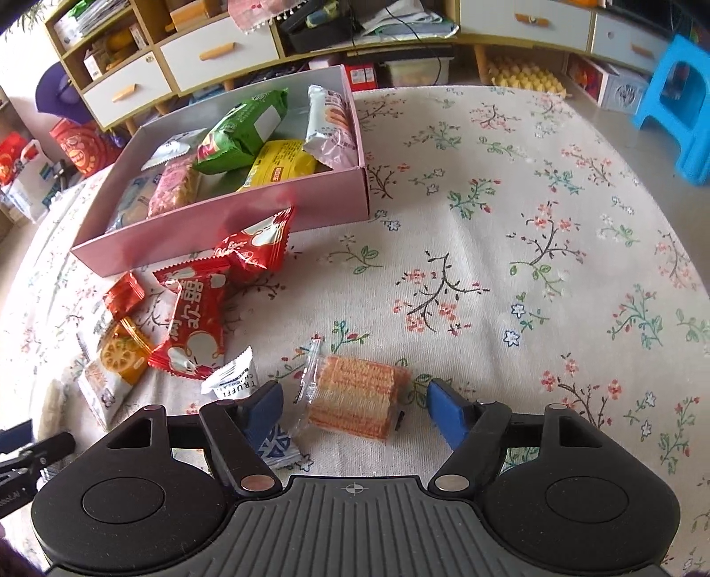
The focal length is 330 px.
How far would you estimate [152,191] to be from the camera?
0.831 ft

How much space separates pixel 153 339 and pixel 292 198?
0.13 m

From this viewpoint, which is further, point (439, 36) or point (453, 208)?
point (439, 36)

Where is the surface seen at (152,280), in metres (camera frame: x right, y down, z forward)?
(-0.158, -0.020, 0.222)

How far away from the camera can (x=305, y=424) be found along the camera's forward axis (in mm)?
160

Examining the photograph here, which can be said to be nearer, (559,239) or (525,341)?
(525,341)

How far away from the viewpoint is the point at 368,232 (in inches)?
8.49

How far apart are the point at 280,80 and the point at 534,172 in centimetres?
26.3

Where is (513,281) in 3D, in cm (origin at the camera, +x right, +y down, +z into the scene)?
(9.3, -1.5, 18.1)

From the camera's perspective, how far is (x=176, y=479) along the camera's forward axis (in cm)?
5.3

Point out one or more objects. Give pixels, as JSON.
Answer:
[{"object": "blue stool", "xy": [683, 107]}, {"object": "clear-wrapped orange wafer pack", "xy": [355, 394]}]

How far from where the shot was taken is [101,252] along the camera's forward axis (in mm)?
207

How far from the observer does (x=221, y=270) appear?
0.18m

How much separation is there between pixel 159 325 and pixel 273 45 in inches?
37.89

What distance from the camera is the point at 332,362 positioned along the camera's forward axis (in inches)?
5.36

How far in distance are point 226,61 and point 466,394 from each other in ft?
3.61

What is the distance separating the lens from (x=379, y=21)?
69.5 centimetres

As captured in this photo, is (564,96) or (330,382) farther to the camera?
(564,96)
